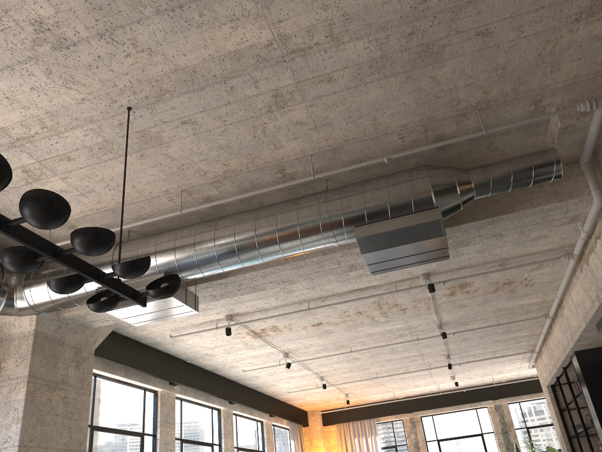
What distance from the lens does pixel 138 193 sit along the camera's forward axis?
14.2ft

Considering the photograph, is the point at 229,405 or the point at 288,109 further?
the point at 229,405

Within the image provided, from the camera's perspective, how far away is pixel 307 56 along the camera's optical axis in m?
3.20

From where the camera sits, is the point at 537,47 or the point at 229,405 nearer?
the point at 537,47

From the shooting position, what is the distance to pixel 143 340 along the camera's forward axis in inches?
290

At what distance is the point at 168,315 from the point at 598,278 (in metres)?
4.58

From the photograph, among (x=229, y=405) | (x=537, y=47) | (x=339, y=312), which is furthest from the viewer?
(x=229, y=405)

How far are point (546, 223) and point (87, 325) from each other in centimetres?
469

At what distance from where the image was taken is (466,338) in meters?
9.21

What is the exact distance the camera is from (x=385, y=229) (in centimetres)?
393

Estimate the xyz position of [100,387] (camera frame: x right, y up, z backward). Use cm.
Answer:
(-261, -210, -677)

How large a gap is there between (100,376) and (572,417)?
904 cm

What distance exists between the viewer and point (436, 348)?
9.59 m

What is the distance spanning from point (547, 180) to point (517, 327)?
18.9 feet

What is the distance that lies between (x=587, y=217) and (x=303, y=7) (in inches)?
126

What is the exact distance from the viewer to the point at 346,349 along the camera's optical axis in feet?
29.5

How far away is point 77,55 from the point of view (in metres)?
3.01

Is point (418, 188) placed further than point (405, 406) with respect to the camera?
No

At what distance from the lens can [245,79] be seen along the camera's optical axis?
3.32 metres

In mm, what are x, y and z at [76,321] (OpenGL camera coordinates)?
(-2357, -1001, -5465)

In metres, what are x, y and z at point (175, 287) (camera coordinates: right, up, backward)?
(-0.69, -0.34, -2.89)

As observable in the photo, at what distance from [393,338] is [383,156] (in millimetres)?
5432

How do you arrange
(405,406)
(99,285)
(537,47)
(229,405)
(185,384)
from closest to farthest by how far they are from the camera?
(537,47) → (99,285) → (185,384) → (229,405) → (405,406)
